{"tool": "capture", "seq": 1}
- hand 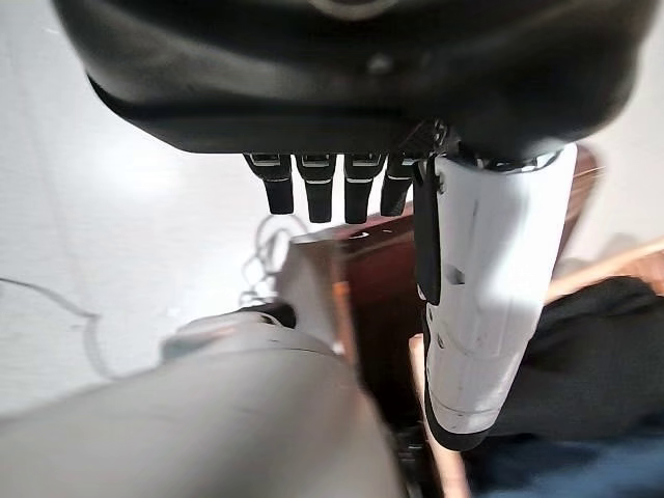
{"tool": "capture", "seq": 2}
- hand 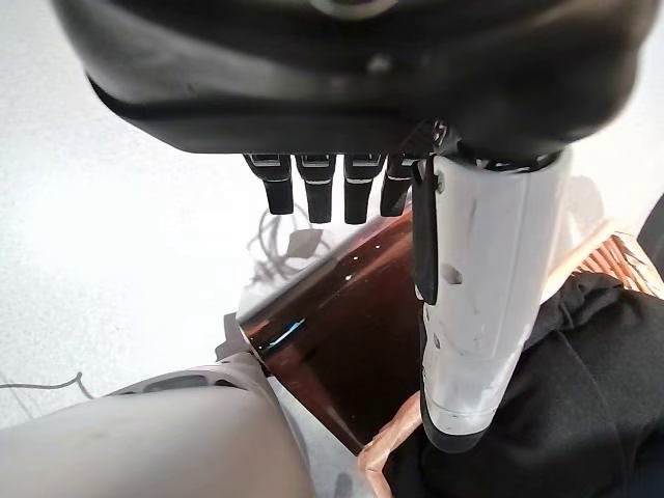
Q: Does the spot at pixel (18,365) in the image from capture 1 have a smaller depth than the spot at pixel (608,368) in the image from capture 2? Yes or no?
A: No
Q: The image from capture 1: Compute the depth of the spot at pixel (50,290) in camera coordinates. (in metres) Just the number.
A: 0.549
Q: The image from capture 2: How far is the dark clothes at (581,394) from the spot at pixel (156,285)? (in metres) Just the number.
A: 0.578
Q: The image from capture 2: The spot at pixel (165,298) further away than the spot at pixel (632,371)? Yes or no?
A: Yes
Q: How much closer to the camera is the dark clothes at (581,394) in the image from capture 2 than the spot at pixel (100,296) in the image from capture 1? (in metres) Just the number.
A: 0.348
